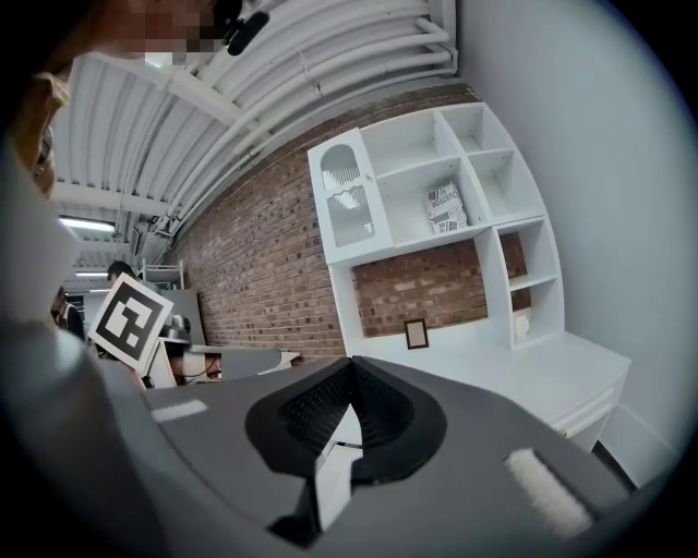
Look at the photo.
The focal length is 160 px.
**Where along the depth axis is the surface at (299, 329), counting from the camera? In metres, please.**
About 1.142 metres from the camera.

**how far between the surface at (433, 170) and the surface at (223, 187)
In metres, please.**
2.135 metres

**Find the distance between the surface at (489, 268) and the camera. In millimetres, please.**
It's 605 millimetres away.

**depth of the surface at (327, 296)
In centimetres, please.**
I'd estimate 106.5 centimetres.

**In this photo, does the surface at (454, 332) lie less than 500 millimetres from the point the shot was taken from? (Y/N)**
N

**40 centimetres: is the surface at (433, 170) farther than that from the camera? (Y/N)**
Y

